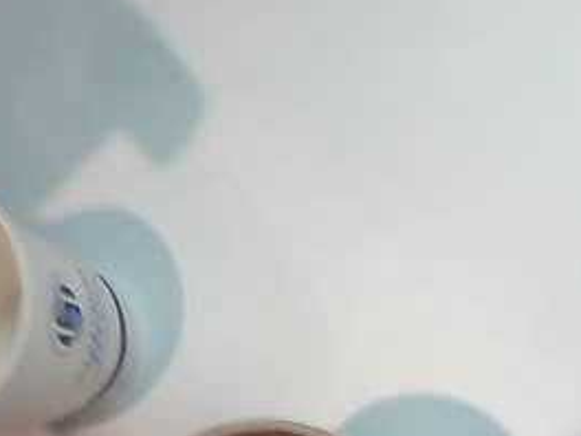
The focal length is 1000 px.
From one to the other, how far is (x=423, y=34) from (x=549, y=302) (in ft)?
0.34

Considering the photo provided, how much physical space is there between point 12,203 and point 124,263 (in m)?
0.05

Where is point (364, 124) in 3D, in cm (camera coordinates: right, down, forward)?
(2.6, -3.3, 35.2)

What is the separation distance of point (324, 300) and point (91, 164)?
104mm

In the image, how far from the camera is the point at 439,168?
1.115ft

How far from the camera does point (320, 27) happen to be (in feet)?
1.20

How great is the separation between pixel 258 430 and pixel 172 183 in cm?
15.1

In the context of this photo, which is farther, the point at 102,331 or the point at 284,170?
the point at 284,170

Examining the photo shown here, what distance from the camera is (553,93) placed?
13.10 inches

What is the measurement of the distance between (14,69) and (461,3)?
173 millimetres

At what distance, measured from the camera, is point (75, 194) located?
1.251 ft

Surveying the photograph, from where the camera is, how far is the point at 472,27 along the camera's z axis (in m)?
0.35

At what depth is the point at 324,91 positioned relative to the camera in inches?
14.13

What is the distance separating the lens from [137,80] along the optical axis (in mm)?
383

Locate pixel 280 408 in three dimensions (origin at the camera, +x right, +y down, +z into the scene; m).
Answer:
(-0.003, 0.065, 0.340)

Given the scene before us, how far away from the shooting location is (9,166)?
0.39 metres

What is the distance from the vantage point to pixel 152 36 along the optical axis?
0.39 m

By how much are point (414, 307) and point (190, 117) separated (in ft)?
0.36

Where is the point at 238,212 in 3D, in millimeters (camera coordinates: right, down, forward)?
(-18, -2, 359)
